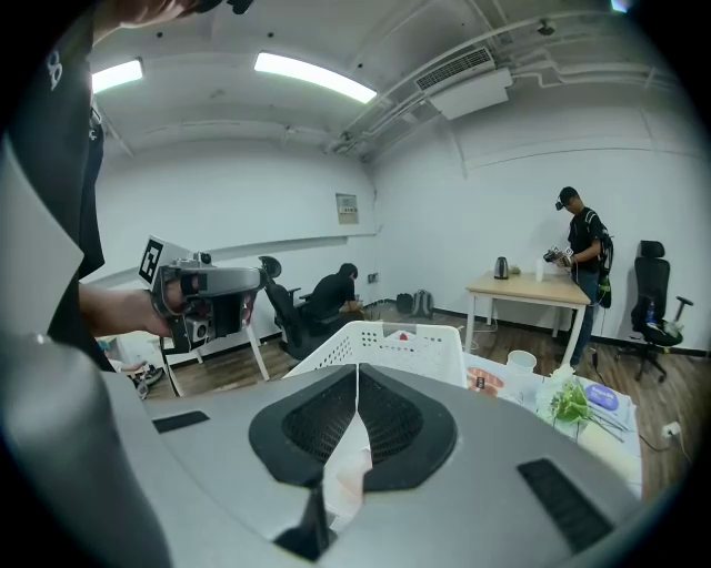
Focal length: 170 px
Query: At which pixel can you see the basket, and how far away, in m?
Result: (x=389, y=344), 0.4 m
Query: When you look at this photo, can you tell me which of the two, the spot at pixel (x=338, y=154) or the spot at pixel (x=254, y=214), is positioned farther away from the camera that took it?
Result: The spot at pixel (x=338, y=154).
